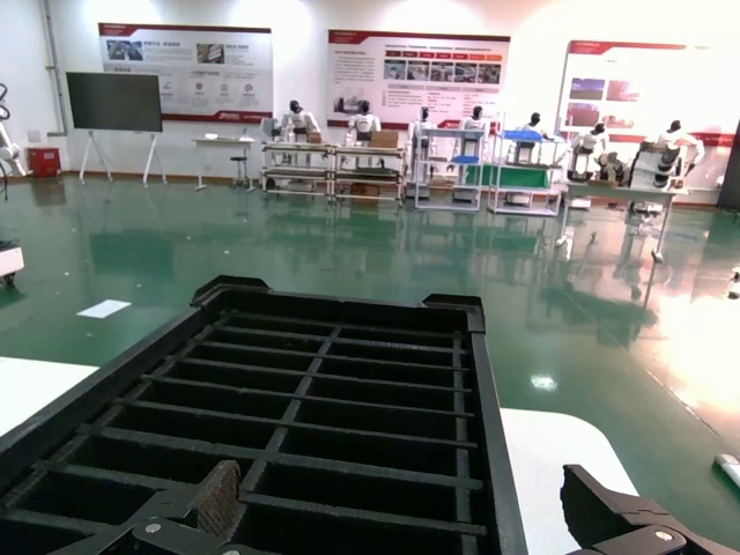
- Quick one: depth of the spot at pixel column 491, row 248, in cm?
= 464.2
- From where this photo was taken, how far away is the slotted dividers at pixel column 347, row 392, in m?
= 0.424
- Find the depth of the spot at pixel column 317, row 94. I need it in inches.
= 273.2
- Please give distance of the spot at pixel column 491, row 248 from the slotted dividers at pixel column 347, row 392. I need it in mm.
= 4420
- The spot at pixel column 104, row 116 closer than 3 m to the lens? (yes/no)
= No
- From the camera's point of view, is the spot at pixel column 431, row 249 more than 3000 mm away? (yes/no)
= Yes
